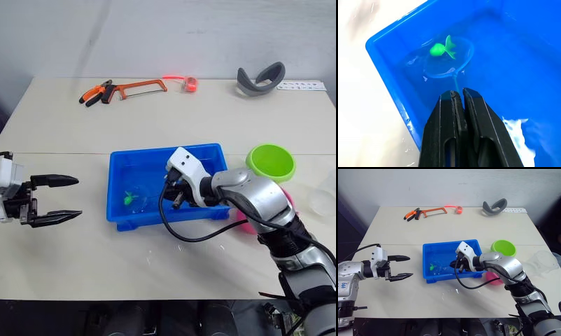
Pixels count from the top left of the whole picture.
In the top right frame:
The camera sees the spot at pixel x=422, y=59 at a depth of 8 inches.
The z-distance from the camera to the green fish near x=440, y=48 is 7 inches.
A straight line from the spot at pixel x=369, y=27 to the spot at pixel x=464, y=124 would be 13 inches long.
